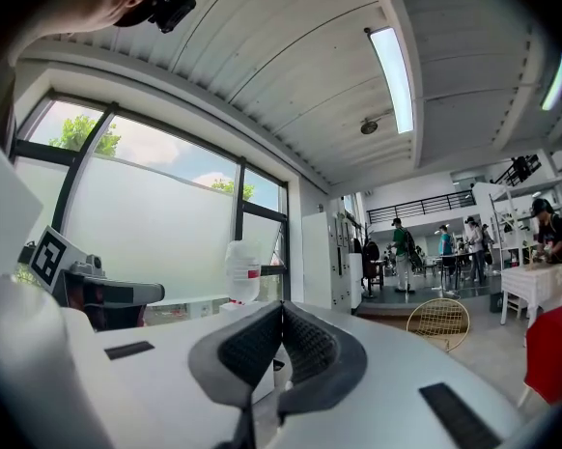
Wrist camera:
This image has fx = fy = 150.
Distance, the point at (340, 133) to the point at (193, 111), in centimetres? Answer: 187.2 cm
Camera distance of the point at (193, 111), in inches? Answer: 47.2 in
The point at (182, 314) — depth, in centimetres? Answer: 119.9 cm
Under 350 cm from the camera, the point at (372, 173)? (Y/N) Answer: Y
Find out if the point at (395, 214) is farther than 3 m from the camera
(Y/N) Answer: Y
